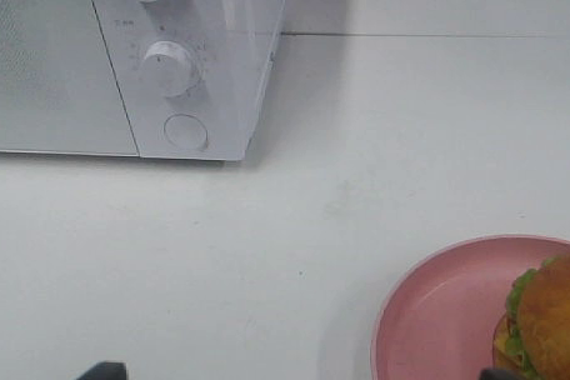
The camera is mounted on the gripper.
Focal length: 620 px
Q1. Does the round button at [185, 131] fit in 0.5 inches of space side to side?
A1. no

Q2. Which is at a greater distance from the camera, the pink plate or the round button at [185, 131]?
A2. the round button

